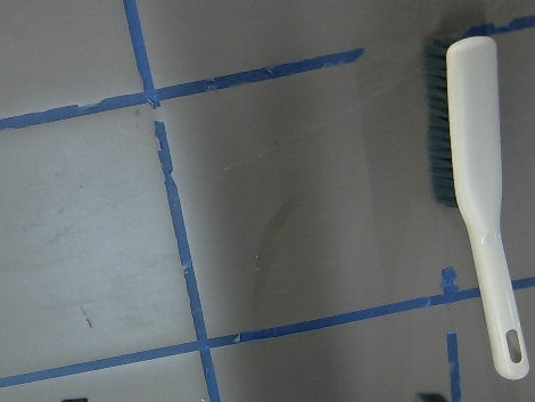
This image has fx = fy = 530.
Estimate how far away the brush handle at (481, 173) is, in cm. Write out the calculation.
Physical size ~ 28.0 cm
Opposite edges: (467, 39), (502, 375)
Size in pixels = sqrt((502 - 467)**2 + (375 - 39)**2) = 338 px
Distance from the camera = focal length * physical size / size in pixels = 530 * 28.0 / 338 = 43.9 cm
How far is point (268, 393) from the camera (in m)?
0.530
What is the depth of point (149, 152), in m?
0.466
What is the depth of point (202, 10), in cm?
43.7
